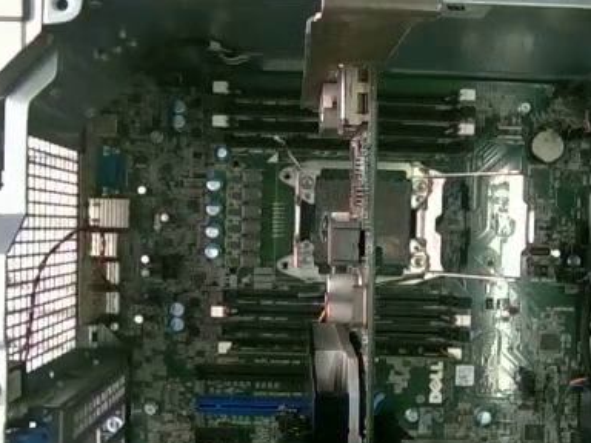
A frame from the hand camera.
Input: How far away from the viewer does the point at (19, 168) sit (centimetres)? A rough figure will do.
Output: 25 cm.
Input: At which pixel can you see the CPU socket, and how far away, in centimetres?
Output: (391, 216), 37 cm
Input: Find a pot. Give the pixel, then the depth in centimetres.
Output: I don't see a pot.
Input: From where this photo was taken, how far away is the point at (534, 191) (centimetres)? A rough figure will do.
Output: The camera is 37 cm from the point at (534, 191).
